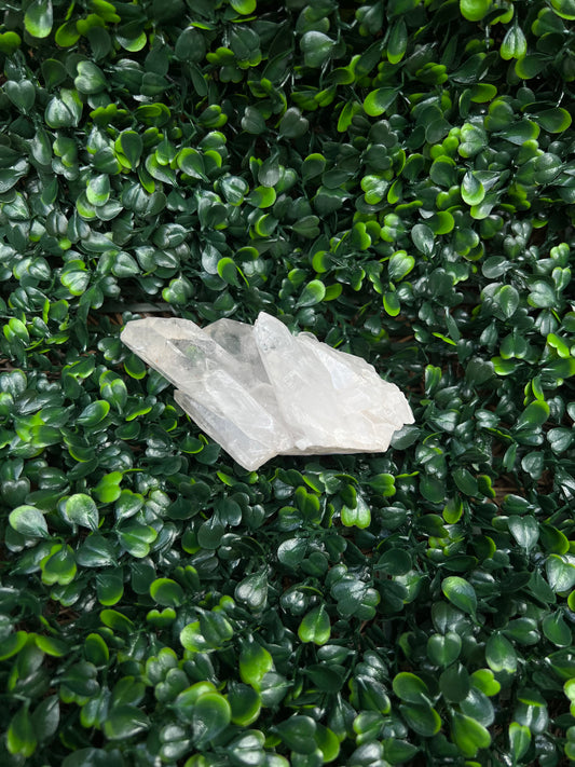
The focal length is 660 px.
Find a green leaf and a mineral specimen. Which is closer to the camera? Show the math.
Green leaf: at (209, 717), depth ~ 20.7 cm
Mineral specimen: at (270, 387), depth ~ 27.3 cm
Depths: 20.7 < 27.3
Closer: green leaf
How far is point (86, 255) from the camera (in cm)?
27.1
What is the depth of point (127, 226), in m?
0.266
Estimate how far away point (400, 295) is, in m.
0.274
